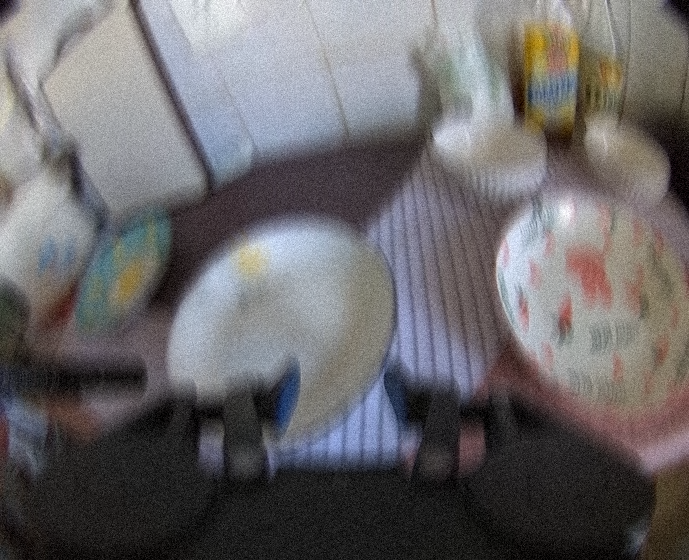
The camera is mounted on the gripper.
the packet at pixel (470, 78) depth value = 298 mm
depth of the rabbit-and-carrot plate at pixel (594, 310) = 196 mm
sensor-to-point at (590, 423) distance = 161 mm
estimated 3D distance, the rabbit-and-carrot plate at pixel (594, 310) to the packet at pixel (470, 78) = 301 mm
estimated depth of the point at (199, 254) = 375 mm
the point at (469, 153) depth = 299 mm
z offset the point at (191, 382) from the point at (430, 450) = 149 mm
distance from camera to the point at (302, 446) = 214 mm
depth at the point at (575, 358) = 183 mm
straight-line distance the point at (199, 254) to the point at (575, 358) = 411 mm
